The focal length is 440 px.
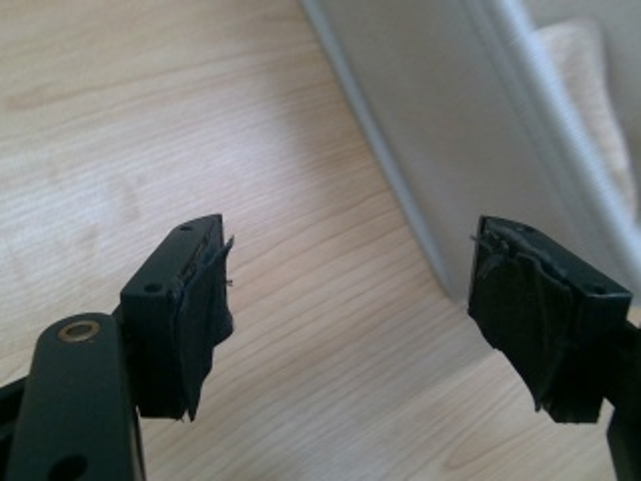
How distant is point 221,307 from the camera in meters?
0.094

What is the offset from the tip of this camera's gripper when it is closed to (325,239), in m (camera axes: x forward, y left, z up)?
(0.086, 0.004, 0.003)

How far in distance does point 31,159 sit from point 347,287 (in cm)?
14.1

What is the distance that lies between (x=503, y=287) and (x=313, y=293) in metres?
0.110

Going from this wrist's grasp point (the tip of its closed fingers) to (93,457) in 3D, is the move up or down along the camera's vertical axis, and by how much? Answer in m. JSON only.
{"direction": "down", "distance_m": 0.022}

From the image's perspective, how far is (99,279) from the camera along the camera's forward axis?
169 millimetres

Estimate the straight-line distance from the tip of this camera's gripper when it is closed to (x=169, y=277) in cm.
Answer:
5.0

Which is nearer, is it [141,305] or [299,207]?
[141,305]

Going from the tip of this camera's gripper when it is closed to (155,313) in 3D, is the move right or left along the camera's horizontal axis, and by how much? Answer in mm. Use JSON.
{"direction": "left", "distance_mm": 33}

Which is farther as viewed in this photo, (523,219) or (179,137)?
(179,137)

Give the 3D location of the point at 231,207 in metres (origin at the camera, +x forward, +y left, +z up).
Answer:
(0.188, 0.039, 0.014)

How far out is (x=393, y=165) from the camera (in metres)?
0.205

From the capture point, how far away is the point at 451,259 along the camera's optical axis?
196mm

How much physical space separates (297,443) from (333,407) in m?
0.021

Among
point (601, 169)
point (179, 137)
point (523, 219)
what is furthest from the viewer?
point (179, 137)

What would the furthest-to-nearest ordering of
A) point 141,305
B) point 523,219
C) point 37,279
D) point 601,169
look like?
point 37,279
point 523,219
point 601,169
point 141,305

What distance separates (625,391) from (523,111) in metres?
0.081

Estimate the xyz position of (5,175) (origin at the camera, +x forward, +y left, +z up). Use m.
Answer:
(0.165, 0.123, 0.025)

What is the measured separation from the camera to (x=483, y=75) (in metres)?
0.131

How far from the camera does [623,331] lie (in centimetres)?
7.2

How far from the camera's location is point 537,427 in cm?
21.5

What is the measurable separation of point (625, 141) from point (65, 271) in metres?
0.251

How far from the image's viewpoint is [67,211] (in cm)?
16.9

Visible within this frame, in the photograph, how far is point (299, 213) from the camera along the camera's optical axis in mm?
196

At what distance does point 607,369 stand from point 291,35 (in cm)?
18.8

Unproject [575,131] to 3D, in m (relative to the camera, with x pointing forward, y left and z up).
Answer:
(0.117, -0.068, 0.029)
